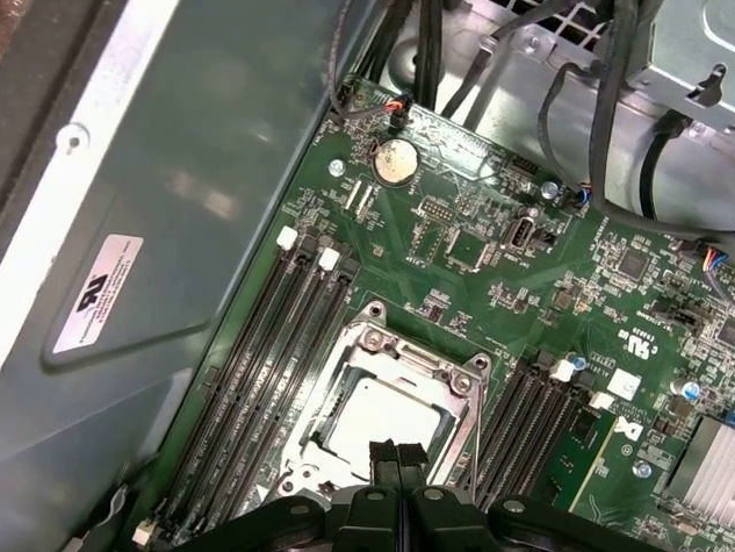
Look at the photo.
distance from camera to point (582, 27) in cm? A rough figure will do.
It's 21cm away.
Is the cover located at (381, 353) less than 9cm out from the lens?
No
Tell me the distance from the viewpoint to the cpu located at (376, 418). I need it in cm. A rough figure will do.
Approximately 21cm.
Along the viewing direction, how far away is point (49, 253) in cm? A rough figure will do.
It's about 7cm away.
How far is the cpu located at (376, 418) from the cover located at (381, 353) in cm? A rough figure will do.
~3cm
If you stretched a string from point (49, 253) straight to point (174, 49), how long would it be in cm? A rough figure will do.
5cm
